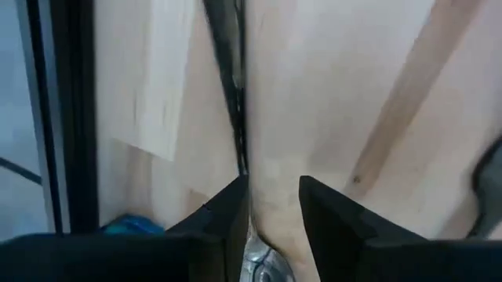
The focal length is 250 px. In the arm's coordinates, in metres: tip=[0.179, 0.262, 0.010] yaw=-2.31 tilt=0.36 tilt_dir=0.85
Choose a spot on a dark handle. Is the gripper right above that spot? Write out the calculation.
Dark handle: at (229, 94)
Going straight down, the gripper lands at: (283, 175)
Gap right in the image ≈ -0.026 m
Gap up in the image ≈ 0.037 m
Image right, in the arm's axes = (cos(yaw), sin(yaw)) = (cos(-2.31), sin(-2.31)) = (-0.674, -0.739)
Image up, in the arm's axes = (-sin(yaw), cos(yaw)) = (0.739, -0.674)
Move = gap right × image right + gap up × image up = -0.026 × (-0.674, -0.739) + 0.037 × (0.739, -0.674) = (0.045, -0.006) m
New position = tip + move = (0.179, 0.262) + (0.045, -0.006) = (0.224, 0.256) m
Distance to move = √(0.045² + (-0.006)²) = 0.045 m
Lined up (within 0.02 m)? 0.045 ≥ 0.02, so no
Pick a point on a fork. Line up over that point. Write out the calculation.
Fork: at (264, 269)
Going straight down, the gripper lands at: (283, 175)
Gap right in the image ≈ -0.008 m
Gap up in the image ≈ -0.060 m
Image right, in the arm's axes = (cos(yaw), sin(yaw)) = (cos(-2.31), sin(-2.31)) = (-0.674, -0.739)
Image up, in the arm's axes = (-sin(yaw), cos(yaw)) = (0.739, -0.674)
Move = gap right × image right + gap up × image up = -0.008 × (-0.674, -0.739) + (-0.060) × (0.739, -0.674) = (-0.039, 0.046) m
New position = tip + move = (0.179, 0.262) + (-0.039, 0.046) = (0.140, 0.308) m
Distance to move = √((-0.039)² + 0.046²) = 0.060 m
Lined up before the move (within 0.02 m)? 0.060 ≥ 0.02, so no
